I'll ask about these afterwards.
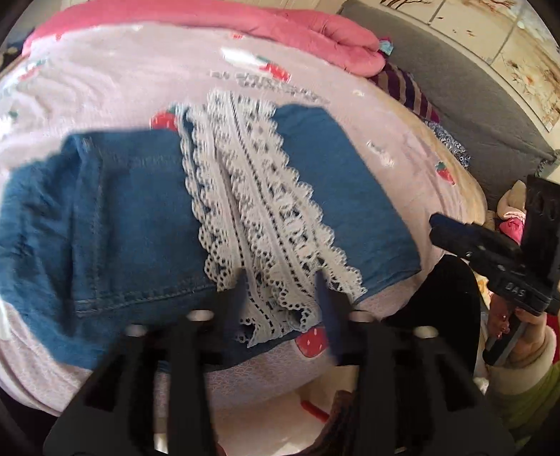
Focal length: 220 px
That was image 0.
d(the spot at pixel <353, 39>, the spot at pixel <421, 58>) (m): 0.638
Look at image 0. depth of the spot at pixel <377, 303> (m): 0.185
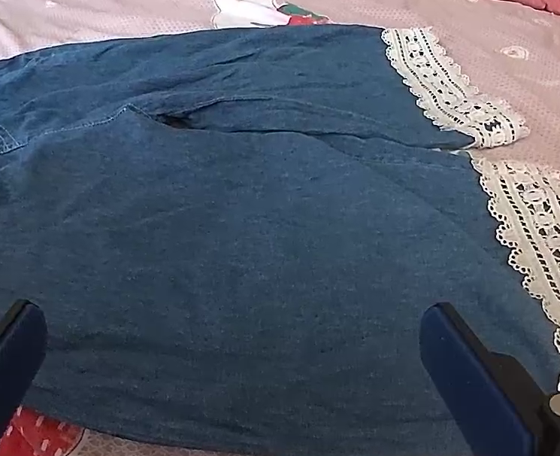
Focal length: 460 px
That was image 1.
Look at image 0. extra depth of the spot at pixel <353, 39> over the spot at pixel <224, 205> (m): 0.620
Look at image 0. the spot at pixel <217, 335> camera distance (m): 0.069
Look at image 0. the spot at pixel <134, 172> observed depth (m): 0.113
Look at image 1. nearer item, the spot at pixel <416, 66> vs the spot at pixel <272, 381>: spot at pixel <272, 381>
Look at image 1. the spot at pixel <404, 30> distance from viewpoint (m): 0.445
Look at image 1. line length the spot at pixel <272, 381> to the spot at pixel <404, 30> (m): 0.402
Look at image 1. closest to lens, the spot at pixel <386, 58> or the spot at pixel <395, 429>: spot at pixel <395, 429>
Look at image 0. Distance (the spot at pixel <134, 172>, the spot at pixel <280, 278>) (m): 0.113
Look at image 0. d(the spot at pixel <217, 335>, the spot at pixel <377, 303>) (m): 0.166
